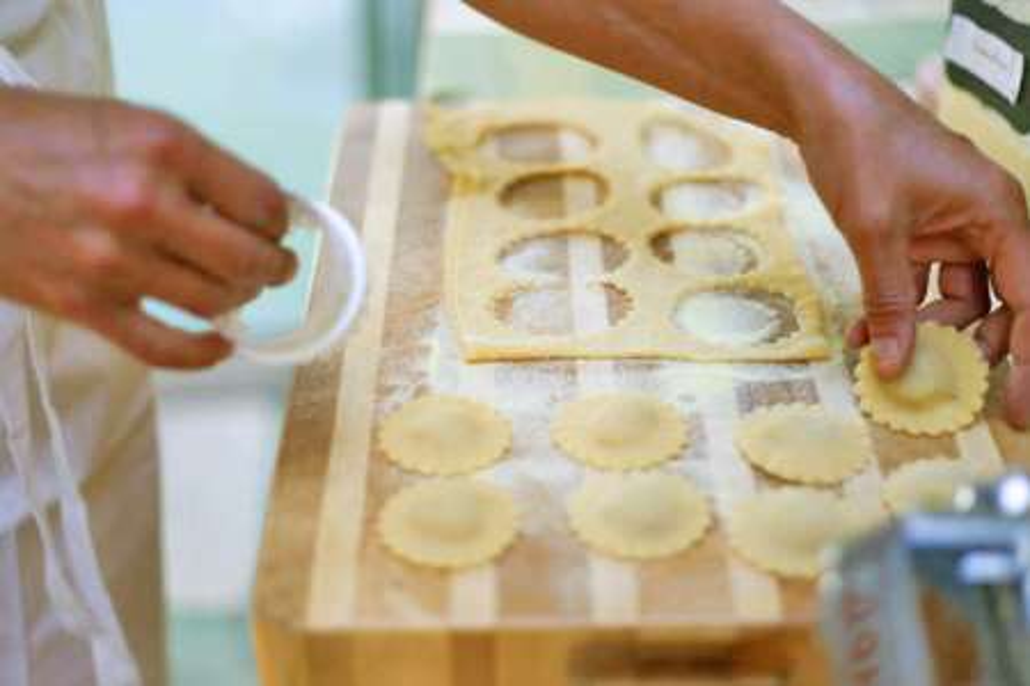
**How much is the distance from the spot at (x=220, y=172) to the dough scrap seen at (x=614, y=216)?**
363 mm

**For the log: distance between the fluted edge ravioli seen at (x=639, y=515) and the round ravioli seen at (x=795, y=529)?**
66 mm

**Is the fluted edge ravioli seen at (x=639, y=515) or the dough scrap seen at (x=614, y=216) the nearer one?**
the fluted edge ravioli

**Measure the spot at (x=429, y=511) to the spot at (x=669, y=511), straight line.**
102 mm

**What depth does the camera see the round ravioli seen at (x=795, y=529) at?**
933 mm

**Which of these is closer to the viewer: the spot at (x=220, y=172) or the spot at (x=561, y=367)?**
the spot at (x=220, y=172)

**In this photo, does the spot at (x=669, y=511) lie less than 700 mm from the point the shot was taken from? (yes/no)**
no

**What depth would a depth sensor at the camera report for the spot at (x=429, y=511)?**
941 mm

